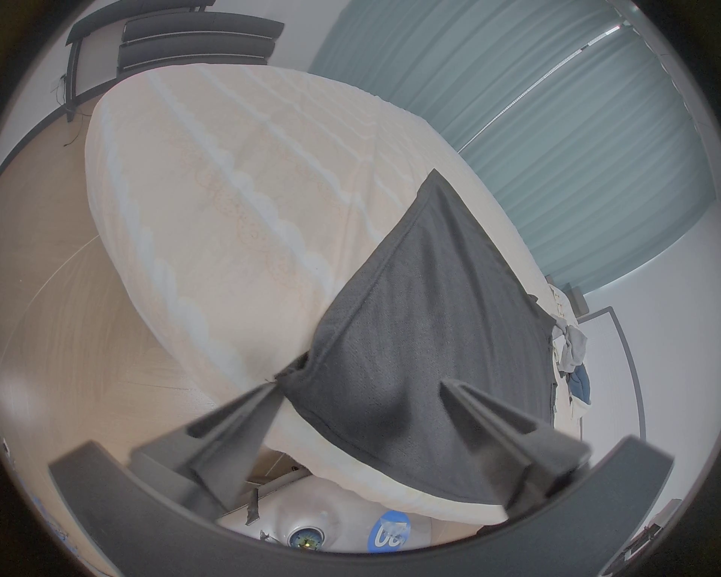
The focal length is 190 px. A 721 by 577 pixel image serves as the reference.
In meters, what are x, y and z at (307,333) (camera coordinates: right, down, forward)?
(-0.029, 0.025, 0.106)

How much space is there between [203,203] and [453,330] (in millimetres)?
217

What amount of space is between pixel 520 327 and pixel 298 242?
39.0 cm

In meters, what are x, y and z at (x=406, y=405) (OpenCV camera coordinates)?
(0.031, 0.079, 0.116)

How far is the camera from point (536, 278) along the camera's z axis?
728 millimetres

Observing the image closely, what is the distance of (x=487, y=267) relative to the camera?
11.29 inches

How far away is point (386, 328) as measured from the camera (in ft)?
0.423

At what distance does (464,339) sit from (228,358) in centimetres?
19.0

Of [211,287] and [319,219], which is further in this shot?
[319,219]

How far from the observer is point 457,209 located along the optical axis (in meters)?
0.306

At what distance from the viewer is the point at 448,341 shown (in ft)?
0.514

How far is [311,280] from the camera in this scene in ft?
0.386

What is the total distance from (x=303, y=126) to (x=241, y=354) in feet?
0.816

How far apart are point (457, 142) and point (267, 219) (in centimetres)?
168.6

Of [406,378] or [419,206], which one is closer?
[406,378]

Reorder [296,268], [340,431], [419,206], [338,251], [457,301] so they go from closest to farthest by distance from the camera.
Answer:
[340,431] < [296,268] < [338,251] < [457,301] < [419,206]

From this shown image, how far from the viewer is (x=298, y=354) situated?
10.0 centimetres

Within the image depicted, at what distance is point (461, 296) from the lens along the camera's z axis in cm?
19.6

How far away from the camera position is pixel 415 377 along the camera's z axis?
0.416ft

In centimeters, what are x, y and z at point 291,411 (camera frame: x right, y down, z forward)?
(-3.6, 6.5, 9.0)

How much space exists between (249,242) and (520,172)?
177.3 centimetres

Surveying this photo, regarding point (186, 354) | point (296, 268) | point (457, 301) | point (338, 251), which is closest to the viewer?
point (186, 354)
